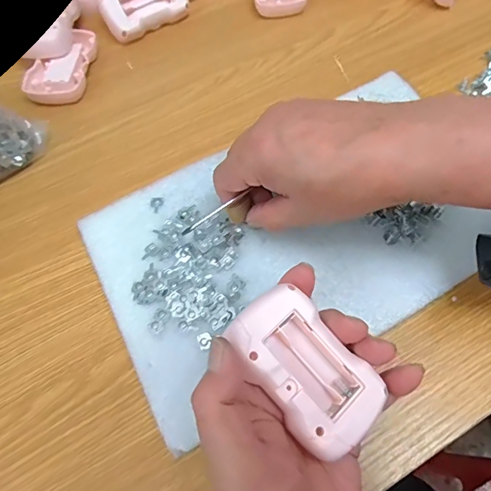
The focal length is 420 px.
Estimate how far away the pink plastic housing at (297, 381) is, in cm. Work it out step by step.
Opposite edges: (249, 305), (363, 437)
Actual size ≈ 9.2 cm
Size in pixels = √((363 − 249)² + (437 − 305)²) = 174 px
Distance from the camera = focal length × actual size ÷ size in pixels = 420 × 9.2 ÷ 174 = 22.2 cm
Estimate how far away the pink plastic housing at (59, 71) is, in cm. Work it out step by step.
Opposite edges: (72, 29), (72, 103)
Actual size ≈ 7.1 cm
Size in pixels = 103 − 29 = 74 px
Distance from the camera = focal length × actual size ÷ size in pixels = 420 × 7.1 ÷ 74 = 40.3 cm
